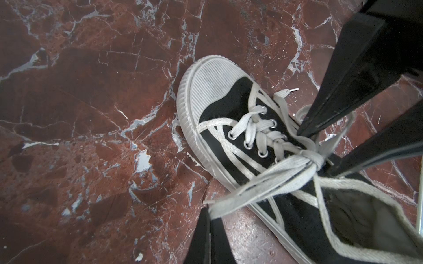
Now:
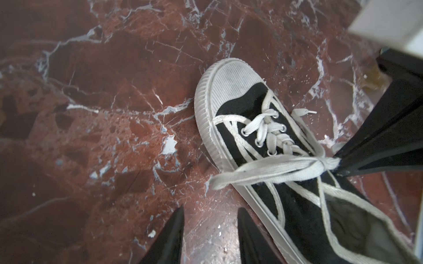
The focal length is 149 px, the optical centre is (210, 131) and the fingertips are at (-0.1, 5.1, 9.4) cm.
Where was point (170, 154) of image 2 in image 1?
[145, 171]
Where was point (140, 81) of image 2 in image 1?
[99, 100]
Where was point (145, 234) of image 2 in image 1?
[132, 259]
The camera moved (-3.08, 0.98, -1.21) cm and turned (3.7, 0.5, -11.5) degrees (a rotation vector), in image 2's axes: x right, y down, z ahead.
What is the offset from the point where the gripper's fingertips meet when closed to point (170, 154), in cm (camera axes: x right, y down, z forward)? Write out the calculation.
Same point in image 1: (145, 171)
Lens distortion: small
Corrected for the turn = (145, 171) rotated by (-3.7, -0.5, 11.5) degrees = (135, 167)
Disparity in x = 135 - 170 = -35 px
Pixels from centre = 135 - 210 = -75 px
Depth = (focal length × move right - pixels from centre × move ahead) / disparity = (149 × (-3.08) - (-75) × (-1.21)) / (-35) = (-458.92 - 90.75) / (-35) = -549.67 / (-35) = 15.7 cm
Right of the camera = (x - centre x) × depth / focal length = (170 - 210) × 15.7 / 149 = -4.2 cm
Down from the camera = (y - centre y) × depth / focal length = (154 - 131) × 15.7 / 149 = 2.4 cm
From the fingertips = (right, down, depth) - fingertips = (-4.2, 2.4, 15.7) - (-0.1, 5.1, 9.4) = (-4.1, -2.7, 6.3) cm
Would the fingertips close on that exact spot? no
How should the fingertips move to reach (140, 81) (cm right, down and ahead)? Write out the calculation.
Same point in image 1: (99, 100)
Lens distortion: small
Corrected for the turn = (99, 100) rotated by (-3.7, -0.5, 11.5) degrees = (106, 88)
Disparity in x = 106 - 140 = -34 px
Pixels from centre = 106 - 210 = -104 px
Depth = (focal length × move right - pixels from centre × move ahead) / disparity = (149 × (-3.08) - (-104) × (-1.21)) / (-34) = (-458.92 - 125.84) / (-34) = -584.76 / (-34) = 17.2 cm
Right of the camera ≈ -8.1 cm
Down from the camera ≈ -5.4 cm
From the fingertips = (right, down, depth) - fingertips = (-8.1, -5.4, 17.2) - (-0.1, 5.1, 9.4) = (-8.0, -10.5, 7.8) cm
Would the fingertips close on that exact spot? no
